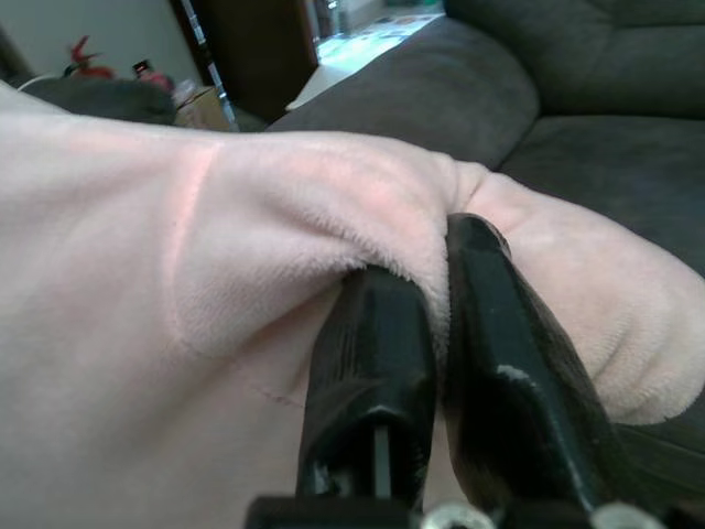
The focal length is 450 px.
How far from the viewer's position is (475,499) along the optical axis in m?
0.07

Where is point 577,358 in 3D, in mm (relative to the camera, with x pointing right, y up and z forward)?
(32, -15, 63)

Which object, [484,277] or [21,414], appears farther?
[21,414]

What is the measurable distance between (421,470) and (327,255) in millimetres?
33

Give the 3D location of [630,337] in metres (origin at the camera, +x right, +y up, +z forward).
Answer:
(0.051, -0.015, 0.081)

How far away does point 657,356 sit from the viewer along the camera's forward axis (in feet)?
0.26

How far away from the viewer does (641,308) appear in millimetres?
82

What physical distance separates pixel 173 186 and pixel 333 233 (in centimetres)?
4.8

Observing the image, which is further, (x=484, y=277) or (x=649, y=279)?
(x=649, y=279)

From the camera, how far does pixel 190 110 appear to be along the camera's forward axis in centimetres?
118.1

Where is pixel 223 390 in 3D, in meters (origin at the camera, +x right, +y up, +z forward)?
(-0.026, -0.028, 0.091)

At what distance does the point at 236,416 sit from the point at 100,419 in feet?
0.10

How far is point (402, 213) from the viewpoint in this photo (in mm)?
73

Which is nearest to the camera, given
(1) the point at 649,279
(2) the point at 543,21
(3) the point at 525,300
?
(3) the point at 525,300

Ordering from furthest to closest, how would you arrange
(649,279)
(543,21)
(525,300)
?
(543,21)
(649,279)
(525,300)

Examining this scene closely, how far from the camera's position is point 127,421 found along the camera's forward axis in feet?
0.31

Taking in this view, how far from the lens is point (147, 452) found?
0.10 meters

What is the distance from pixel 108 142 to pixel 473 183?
93 mm

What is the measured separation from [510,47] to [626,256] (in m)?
0.80

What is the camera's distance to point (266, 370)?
8.8 centimetres

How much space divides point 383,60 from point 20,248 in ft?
2.36

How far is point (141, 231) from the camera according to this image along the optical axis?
96 millimetres
